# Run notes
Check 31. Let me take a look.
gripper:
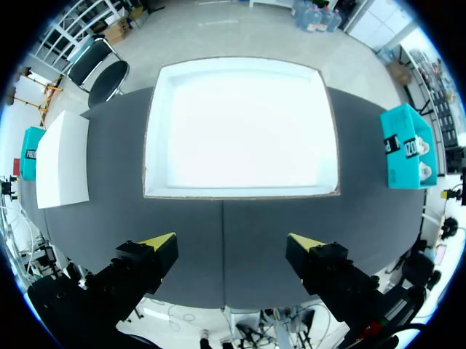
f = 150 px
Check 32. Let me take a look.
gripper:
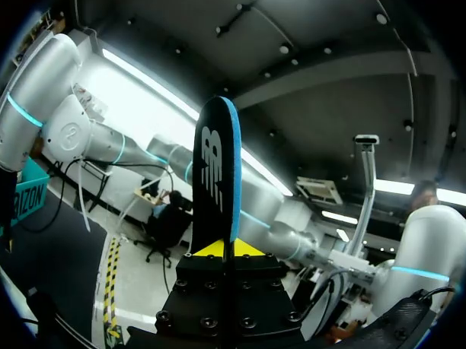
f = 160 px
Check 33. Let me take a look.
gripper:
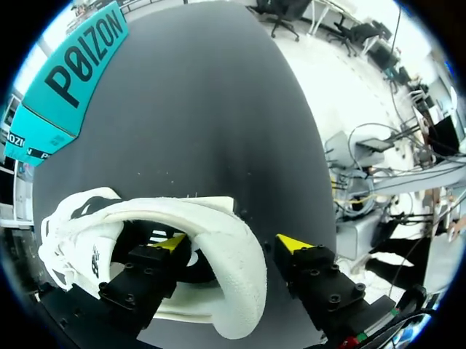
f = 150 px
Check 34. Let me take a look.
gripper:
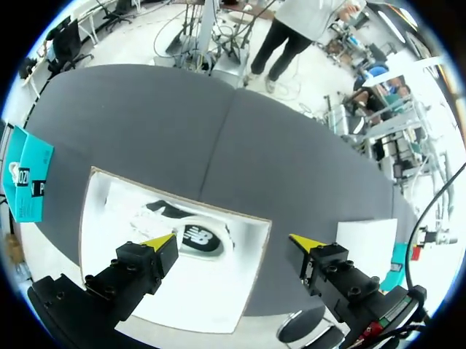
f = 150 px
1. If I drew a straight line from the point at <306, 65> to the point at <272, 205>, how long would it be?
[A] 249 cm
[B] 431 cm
[A]
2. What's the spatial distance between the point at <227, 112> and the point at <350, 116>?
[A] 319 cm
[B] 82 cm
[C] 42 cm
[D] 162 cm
[D]
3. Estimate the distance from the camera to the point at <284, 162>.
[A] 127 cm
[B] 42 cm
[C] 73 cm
[B]
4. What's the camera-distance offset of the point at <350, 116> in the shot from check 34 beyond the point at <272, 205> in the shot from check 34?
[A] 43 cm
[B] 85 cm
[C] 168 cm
[B]
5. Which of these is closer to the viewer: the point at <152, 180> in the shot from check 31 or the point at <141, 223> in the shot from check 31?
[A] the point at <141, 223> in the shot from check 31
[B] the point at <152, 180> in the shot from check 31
[B]
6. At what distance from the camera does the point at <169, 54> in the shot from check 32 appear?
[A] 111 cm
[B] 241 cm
[B]
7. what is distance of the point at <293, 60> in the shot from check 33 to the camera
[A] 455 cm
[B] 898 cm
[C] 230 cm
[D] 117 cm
[D]
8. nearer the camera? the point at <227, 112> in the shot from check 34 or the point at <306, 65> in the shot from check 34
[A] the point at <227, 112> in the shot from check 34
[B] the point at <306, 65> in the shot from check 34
[A]
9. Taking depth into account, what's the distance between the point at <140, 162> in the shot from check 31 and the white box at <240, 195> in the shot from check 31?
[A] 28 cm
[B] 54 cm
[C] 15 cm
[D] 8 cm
[A]
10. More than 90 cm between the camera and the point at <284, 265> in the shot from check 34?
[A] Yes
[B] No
[B]
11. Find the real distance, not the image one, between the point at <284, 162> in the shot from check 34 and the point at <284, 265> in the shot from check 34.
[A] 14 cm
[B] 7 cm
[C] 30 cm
[C]
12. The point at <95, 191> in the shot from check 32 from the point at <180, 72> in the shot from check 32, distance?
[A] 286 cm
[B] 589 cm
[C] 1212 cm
[A]
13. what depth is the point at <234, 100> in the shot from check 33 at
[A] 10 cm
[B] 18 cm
[B]
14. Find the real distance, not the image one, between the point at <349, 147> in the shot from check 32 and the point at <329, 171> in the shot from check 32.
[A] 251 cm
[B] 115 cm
[B]
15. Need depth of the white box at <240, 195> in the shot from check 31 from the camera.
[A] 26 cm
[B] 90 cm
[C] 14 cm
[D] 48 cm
[A]
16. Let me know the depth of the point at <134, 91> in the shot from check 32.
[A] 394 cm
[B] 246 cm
[B]
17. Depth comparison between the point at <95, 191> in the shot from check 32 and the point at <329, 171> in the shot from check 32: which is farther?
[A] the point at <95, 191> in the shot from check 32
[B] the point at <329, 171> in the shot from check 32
[B]
